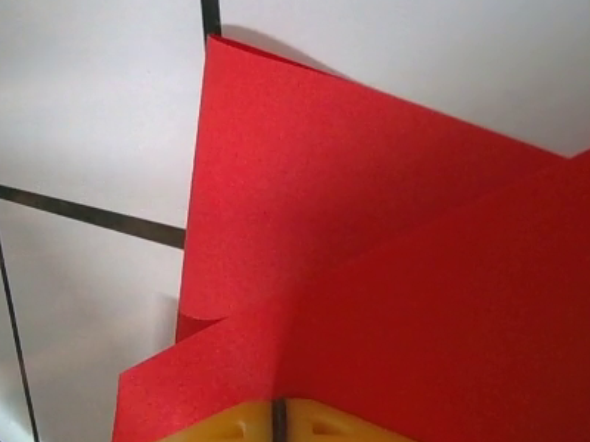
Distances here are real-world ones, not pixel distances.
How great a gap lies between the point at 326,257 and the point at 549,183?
0.032 metres

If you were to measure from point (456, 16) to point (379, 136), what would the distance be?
16 mm

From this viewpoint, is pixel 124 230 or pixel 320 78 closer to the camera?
pixel 320 78

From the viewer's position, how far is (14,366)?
0.585 feet

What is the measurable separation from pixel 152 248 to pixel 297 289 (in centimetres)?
3.8

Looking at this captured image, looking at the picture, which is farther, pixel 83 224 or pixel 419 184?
pixel 83 224

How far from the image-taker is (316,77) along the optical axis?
74 millimetres

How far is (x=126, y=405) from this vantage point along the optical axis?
0.402ft

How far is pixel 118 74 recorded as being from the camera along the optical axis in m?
0.104

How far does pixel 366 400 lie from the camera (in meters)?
0.080

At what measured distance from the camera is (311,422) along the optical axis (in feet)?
0.266

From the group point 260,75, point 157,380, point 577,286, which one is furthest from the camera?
point 157,380

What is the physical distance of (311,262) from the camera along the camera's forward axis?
83 mm

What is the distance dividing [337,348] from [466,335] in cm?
2.0

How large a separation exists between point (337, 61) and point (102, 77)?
0.055 meters

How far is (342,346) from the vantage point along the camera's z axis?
0.081 meters

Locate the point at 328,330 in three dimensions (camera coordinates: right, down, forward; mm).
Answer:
(5, 15, 82)

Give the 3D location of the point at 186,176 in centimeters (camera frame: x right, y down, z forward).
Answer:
(-1.8, -0.8, 9.8)

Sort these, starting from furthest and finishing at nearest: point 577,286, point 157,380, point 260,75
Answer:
point 157,380 → point 260,75 → point 577,286

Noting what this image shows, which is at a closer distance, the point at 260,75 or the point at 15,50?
the point at 260,75

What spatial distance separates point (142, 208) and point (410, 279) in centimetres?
5.8

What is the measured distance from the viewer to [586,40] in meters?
0.054

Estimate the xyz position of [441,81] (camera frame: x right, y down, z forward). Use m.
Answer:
(0.016, -0.015, 0.064)
